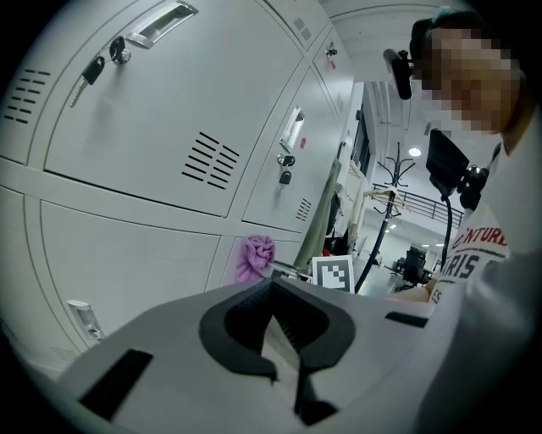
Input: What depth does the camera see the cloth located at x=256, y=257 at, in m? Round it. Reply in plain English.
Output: From the lens, the cloth located at x=256, y=257 is about 0.23 m away.
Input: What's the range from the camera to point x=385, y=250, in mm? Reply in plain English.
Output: The range from the camera to point x=385, y=250 is 4541 mm.
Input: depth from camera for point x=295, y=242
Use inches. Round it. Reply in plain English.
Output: Relative to the camera, point x=295, y=242 sits at a depth of 16 in.
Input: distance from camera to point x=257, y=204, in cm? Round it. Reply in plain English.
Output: Relative to the camera, point x=257, y=204 sits at a depth of 24 cm.
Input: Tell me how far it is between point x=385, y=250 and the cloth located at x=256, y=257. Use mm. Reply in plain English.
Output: distance from point x=385, y=250 to the cloth located at x=256, y=257 is roughly 6872 mm
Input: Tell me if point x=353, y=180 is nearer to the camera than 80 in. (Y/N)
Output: Y.
